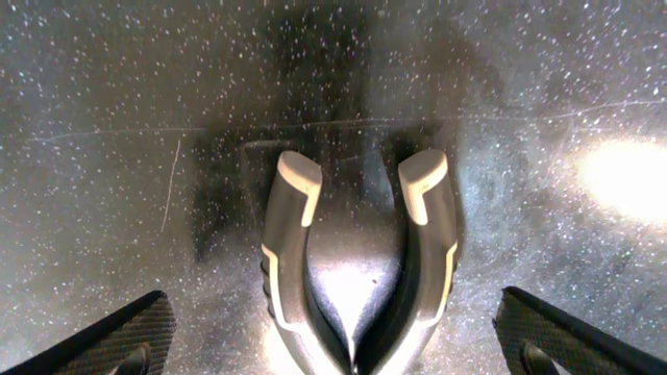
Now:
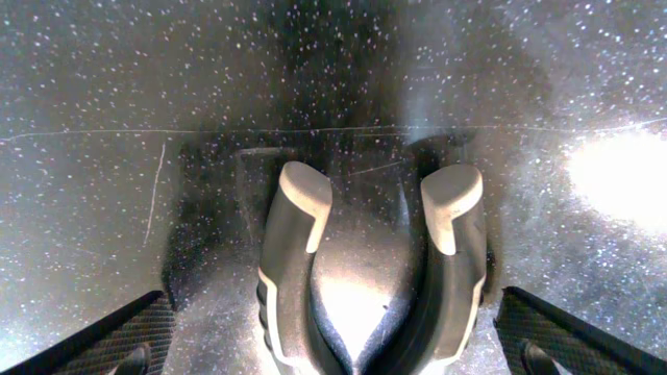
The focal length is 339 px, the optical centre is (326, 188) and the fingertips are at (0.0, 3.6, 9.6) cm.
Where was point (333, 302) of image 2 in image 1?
[329, 278]
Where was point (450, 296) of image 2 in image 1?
[427, 262]
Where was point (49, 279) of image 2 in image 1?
[79, 263]
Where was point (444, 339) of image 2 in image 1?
[424, 302]
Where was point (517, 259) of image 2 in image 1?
[488, 234]
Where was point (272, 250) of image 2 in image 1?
[273, 227]
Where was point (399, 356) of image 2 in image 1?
[388, 325]
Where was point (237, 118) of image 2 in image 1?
[240, 116]
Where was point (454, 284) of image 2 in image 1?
[429, 251]
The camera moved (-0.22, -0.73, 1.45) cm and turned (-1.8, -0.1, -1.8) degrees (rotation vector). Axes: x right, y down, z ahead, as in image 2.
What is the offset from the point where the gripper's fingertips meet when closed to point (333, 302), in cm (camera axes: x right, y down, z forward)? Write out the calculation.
In image 1: (329, 278)
Lens distortion: small
With the camera's turn undone = (329, 278) rotated by (1.8, 0.1, 1.8) degrees = (327, 267)
Shift in y = 267 - 302 = -35 px
Pixels from centre = 267 - 188 = 79 px
Depth = (focal length · move down - pixels from centre · move ahead) / shift = (339 · (-0.73) - 79 · 1.45) / (-35) = (-247.47 - 114.55) / (-35) = -362.02 / (-35) = 10.3 cm
Right of the camera = (x - centre x) · depth / focal length = (333 - 326) · 10.3 / 339 = 0.2 cm
Down from the camera = (y - centre y) · depth / focal length = (302 - 188) · 10.3 / 339 = 3.5 cm
Offset = (right, down, depth) - fingertips = (0.2, 3.5, 10.3) - (0.0, 3.6, 9.6) = (0.2, -0.1, 0.7) cm
Between the fingers? maybe
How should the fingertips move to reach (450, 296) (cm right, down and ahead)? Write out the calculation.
In image 1: (427, 262)
Lens distortion: small
With the camera's turn undone = (427, 262) rotated by (1.8, 0.1, 1.8) degrees = (425, 254)
Shift in y = 254 - 296 = -42 px
Pixels from centre = 254 - 188 = 66 px
Depth = (focal length · move down - pixels from centre · move ahead) / shift = (339 · (-0.73) - 66 · 1.45) / (-42) = (-247.47 - 95.7) / (-42) = -343.17 / (-42) = 8.2 cm
Right of the camera = (x - centre x) · depth / focal length = (450 - 326) · 8.2 / 339 = 3.0 cm
Down from the camera = (y - centre y) · depth / focal length = (296 - 188) · 8.2 / 339 = 2.6 cm
Offset = (right, down, depth) - fingertips = (3.0, 2.6, 8.2) - (0.0, 3.6, 9.6) = (3.0, -1.0, -1.4) cm
Between the fingers? maybe
